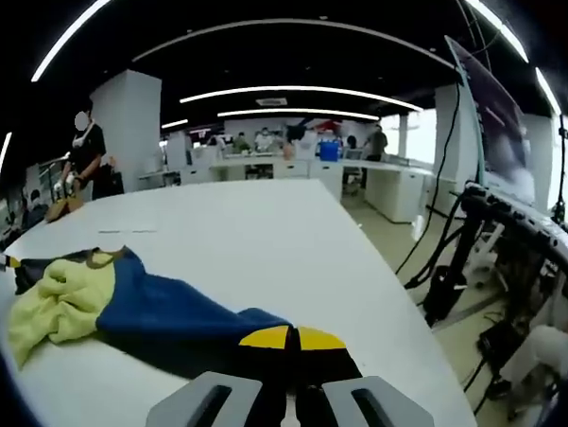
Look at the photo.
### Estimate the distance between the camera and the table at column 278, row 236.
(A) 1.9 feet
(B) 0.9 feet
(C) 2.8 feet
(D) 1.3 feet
D

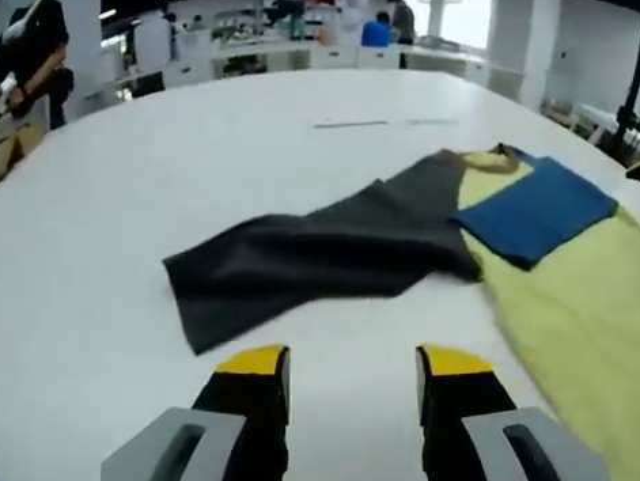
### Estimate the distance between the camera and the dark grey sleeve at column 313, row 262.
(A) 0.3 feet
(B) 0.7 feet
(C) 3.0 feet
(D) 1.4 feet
B

